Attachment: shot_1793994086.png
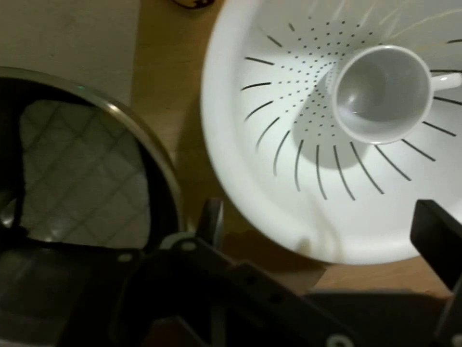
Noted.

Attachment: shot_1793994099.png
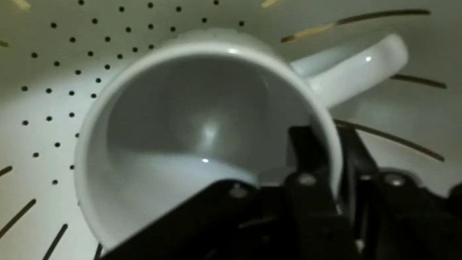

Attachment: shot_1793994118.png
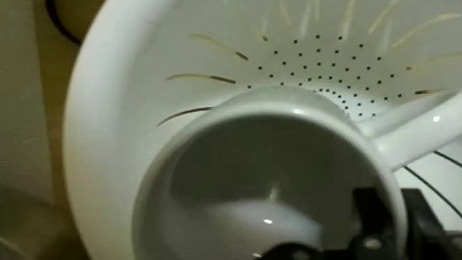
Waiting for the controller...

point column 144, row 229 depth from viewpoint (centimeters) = 16.5
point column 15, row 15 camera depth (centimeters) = 39.4
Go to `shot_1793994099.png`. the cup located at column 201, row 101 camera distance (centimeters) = 22.2
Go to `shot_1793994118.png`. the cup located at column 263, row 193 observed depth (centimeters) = 20.1
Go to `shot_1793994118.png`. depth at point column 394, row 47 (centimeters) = 35.5
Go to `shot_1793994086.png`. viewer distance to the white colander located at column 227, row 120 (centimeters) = 25.3
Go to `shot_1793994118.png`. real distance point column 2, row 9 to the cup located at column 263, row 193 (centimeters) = 28.2
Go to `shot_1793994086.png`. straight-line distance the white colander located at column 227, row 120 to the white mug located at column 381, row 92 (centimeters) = 20.6
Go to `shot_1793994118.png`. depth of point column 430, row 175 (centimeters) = 35.2
